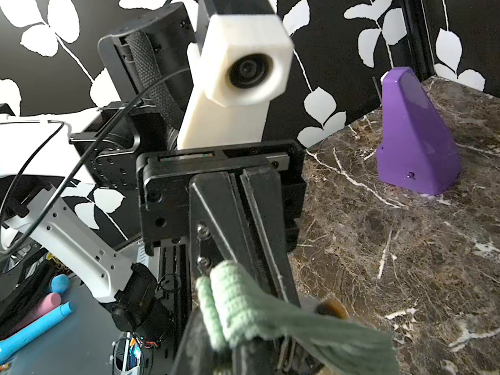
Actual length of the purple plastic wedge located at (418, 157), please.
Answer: around 6.4 inches
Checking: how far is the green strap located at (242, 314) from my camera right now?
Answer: around 3.2 inches
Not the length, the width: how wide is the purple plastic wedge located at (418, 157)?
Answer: around 4.2 inches
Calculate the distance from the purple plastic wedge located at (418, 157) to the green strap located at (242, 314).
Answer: around 20.3 inches
